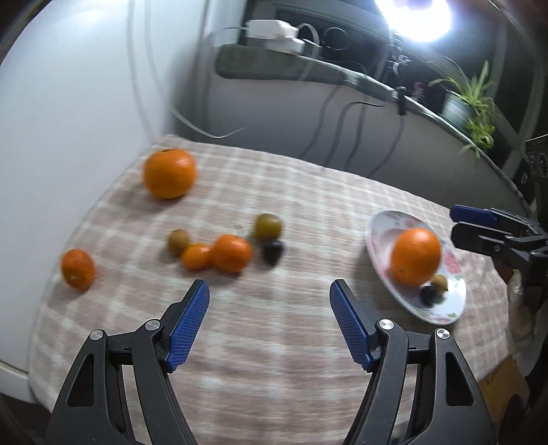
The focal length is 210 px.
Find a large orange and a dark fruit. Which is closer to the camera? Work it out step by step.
Large orange: at (415, 257), depth ≈ 17.8 cm
Dark fruit: at (273, 249), depth ≈ 20.5 cm
Compare the depths: 17.8 < 20.5
Closer: large orange
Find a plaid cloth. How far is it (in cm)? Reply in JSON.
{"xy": [269, 371], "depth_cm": 13.7}
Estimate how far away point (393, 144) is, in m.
0.451
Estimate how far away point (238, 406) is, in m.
0.112
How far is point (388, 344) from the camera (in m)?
0.061
